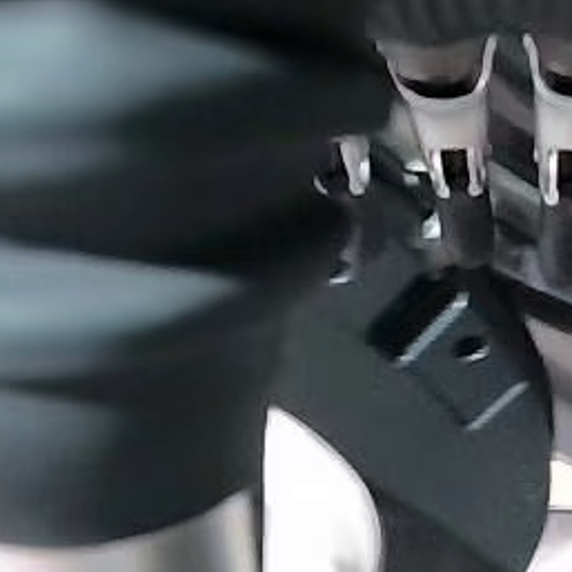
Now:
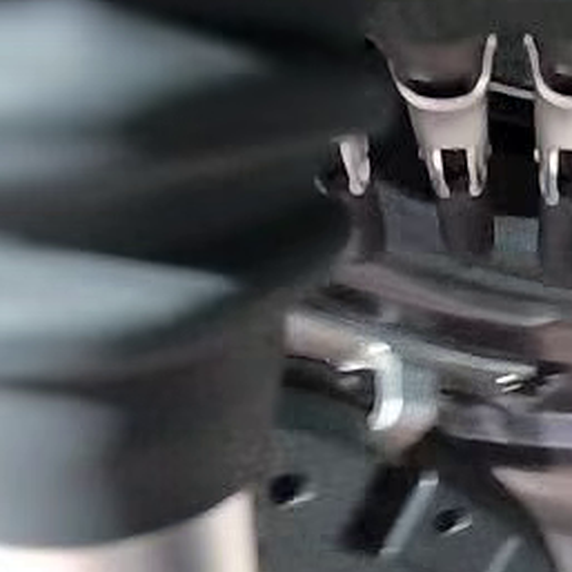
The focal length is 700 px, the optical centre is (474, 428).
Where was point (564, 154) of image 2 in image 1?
on the gripper
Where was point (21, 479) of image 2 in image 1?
on the gripper
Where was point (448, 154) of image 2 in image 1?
on the gripper
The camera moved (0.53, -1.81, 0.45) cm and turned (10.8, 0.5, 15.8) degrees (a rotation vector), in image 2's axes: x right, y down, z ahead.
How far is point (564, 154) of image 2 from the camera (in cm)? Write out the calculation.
Match in image 1: it moves with the camera, so can't triangulate
Estimated depth ≈ 14.2 cm
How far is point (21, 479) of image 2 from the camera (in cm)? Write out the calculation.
Match in image 1: it moves with the camera, so can't triangulate
Estimated depth ≈ 6.1 cm
